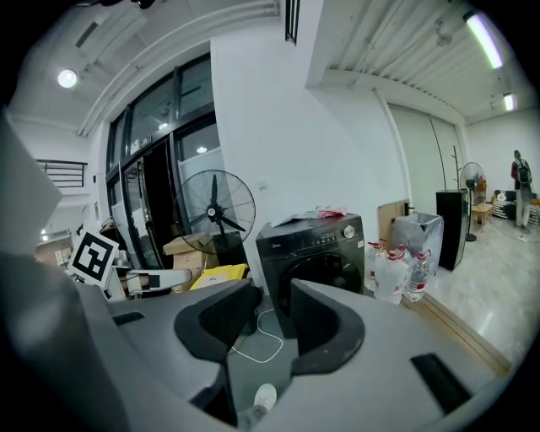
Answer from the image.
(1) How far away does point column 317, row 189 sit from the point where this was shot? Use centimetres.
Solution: 130.1 cm
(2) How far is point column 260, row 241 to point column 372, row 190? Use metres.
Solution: 1.466 m
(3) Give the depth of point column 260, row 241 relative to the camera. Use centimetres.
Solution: 64.4 cm
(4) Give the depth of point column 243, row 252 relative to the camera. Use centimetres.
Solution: 170.4 cm
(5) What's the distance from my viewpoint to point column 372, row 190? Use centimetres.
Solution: 125.7 cm
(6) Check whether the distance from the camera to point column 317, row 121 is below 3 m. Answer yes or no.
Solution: yes
